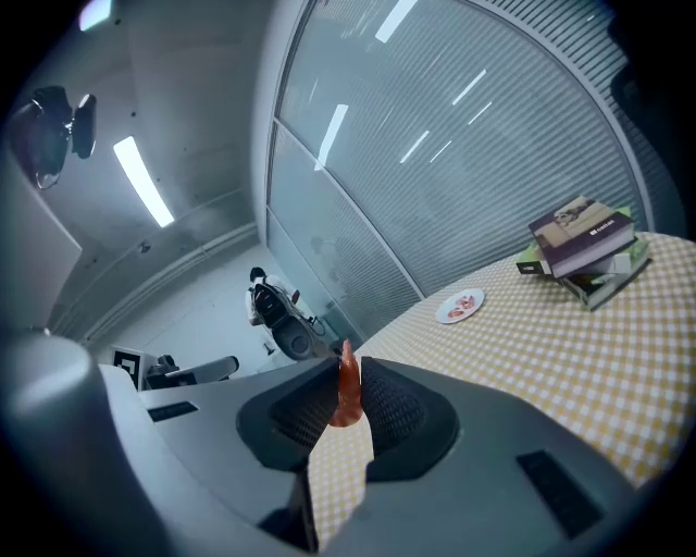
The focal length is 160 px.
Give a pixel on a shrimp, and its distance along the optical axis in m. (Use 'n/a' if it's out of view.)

346,395, 0.10 metres

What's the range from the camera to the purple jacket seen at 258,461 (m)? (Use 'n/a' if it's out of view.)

n/a

